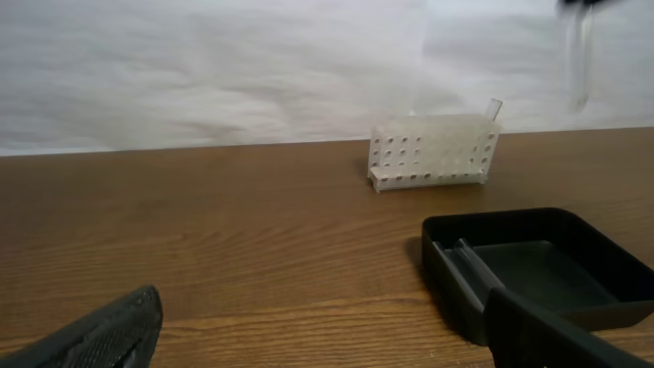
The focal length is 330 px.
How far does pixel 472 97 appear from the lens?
2.115 ft

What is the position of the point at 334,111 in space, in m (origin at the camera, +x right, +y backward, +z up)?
(0.025, -0.611, 0.135)

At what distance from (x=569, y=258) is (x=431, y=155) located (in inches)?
8.04

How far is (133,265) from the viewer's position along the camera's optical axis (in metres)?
0.344

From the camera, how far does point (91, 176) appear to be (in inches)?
19.67

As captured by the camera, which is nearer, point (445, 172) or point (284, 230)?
point (284, 230)

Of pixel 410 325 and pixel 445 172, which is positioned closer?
pixel 410 325

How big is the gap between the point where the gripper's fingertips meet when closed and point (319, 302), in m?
0.225

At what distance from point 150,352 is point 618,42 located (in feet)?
2.889

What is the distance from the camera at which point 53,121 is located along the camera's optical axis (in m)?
0.535

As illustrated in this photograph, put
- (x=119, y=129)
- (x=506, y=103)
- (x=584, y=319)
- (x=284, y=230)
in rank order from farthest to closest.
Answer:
(x=506, y=103) → (x=119, y=129) → (x=284, y=230) → (x=584, y=319)

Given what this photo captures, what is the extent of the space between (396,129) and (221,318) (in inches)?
12.55

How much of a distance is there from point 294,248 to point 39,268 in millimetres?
262

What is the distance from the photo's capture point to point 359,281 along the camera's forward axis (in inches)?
13.08

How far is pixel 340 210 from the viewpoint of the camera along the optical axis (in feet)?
1.445

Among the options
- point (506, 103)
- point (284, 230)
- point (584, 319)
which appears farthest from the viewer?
point (506, 103)

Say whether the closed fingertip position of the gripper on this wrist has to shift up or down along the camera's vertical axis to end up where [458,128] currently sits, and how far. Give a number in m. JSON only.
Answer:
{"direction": "up", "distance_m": 0.116}

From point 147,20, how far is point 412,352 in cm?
54.8

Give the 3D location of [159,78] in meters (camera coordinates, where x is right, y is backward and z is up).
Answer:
(-0.259, -0.529, 0.172)

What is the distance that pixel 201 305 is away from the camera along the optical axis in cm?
30.3

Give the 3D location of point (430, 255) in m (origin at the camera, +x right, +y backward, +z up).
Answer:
(0.110, -0.332, -0.070)

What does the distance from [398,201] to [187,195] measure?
0.962 ft

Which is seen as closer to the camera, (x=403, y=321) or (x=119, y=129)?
(x=403, y=321)

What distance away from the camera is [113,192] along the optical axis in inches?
18.17

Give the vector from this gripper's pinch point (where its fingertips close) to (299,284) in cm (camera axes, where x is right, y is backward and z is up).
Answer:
(-2.1, -23.0, -6.3)

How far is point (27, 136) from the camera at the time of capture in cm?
54.0

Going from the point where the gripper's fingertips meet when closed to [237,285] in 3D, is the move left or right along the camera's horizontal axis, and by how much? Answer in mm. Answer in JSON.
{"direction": "left", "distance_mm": 82}
